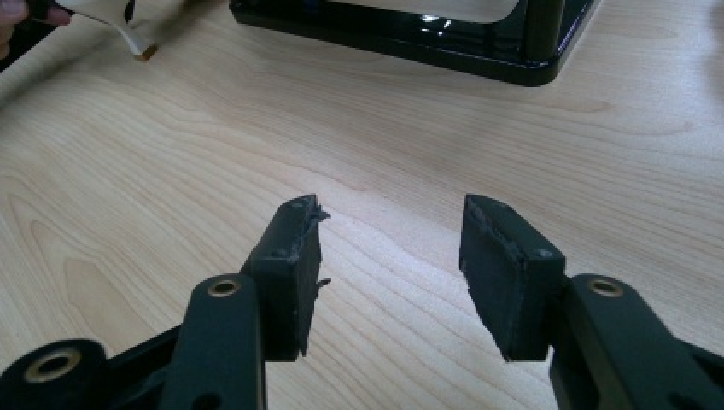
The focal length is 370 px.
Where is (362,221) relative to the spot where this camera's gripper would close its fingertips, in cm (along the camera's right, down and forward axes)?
(-0.8, 0.2, 7.5)

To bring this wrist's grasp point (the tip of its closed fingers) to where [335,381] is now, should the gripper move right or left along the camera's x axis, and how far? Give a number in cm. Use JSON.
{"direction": "left", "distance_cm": 1.9}

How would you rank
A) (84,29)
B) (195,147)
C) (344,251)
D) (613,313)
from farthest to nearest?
(84,29), (195,147), (344,251), (613,313)

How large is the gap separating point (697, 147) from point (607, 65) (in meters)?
0.06

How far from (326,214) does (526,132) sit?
11.0 centimetres

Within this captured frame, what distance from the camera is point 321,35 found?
27.1 cm

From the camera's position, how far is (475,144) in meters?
0.19

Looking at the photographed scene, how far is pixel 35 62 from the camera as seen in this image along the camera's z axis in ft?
1.30

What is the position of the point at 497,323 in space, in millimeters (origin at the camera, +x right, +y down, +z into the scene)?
(30, 26, 82)

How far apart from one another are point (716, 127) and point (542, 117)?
7.0cm

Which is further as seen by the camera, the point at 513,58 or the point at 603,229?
the point at 513,58

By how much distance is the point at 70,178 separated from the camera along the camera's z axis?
0.28 m

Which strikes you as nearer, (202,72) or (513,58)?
(513,58)

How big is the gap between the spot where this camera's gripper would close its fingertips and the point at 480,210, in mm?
30

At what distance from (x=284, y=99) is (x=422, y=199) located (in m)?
0.13

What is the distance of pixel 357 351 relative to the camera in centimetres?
15.7

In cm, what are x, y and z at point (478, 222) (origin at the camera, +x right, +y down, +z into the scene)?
(2.9, 0.4, 9.1)

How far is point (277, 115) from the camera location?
24.6 cm

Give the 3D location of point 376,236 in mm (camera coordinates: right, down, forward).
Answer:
(8, 16, 181)

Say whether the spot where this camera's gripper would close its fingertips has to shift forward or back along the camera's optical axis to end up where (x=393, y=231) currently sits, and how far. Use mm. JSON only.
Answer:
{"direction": "forward", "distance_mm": 68}

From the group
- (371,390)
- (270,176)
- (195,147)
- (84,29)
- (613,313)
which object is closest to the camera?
(613,313)

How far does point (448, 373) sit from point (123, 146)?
0.27 meters

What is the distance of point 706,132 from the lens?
162 mm

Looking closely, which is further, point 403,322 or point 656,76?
point 656,76

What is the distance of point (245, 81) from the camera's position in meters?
0.28

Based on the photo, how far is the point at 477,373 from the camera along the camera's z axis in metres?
0.14
